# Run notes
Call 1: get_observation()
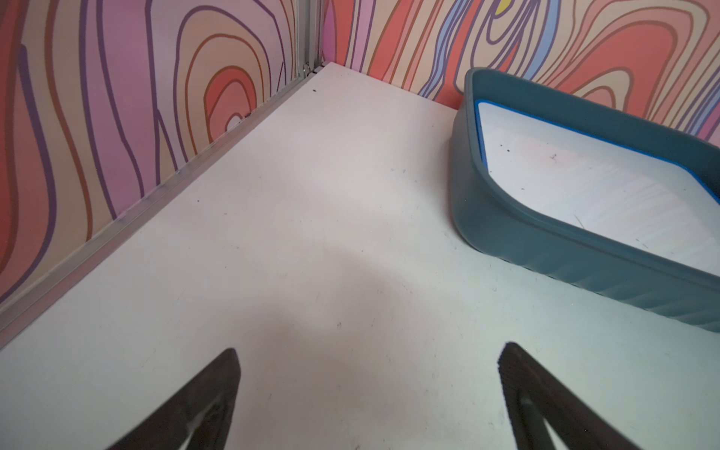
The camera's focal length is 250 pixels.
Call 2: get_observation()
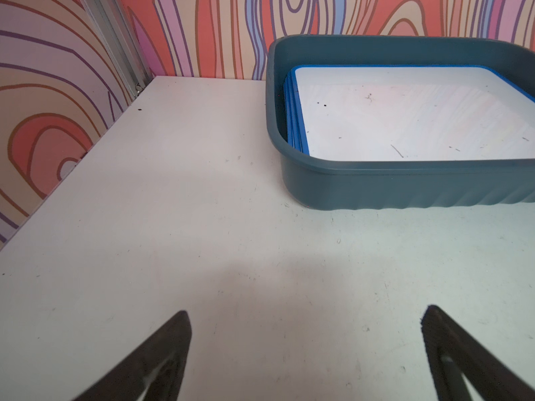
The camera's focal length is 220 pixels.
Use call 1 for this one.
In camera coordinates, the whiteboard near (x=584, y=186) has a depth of 263 mm.
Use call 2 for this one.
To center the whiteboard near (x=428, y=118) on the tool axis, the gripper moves 145 mm right and 50 mm up.
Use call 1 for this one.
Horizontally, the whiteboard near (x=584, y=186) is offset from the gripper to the right.
